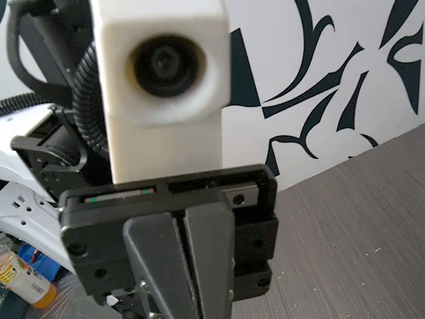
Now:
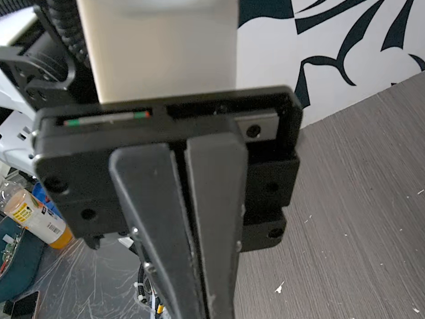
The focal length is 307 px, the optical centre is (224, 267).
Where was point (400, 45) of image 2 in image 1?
[352, 127]
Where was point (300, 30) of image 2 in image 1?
[266, 115]
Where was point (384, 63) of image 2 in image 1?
[340, 141]
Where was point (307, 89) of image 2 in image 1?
[276, 161]
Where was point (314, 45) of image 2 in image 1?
[280, 127]
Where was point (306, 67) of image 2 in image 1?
[274, 144]
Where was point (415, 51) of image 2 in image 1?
[365, 131]
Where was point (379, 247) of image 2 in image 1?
[345, 300]
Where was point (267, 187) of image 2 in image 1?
moved
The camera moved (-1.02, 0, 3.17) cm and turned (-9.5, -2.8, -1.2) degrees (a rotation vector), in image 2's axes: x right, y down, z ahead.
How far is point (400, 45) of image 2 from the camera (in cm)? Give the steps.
Match in image 1: (352, 127)
Lens distortion: small, but non-square pixels can throw off triangulation
Depth by eye ~ 59.1 cm
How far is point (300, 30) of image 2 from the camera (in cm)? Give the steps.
Match in image 1: (266, 115)
Lens distortion: small, but non-square pixels can throw off triangulation
Depth by eye ~ 55.6 cm
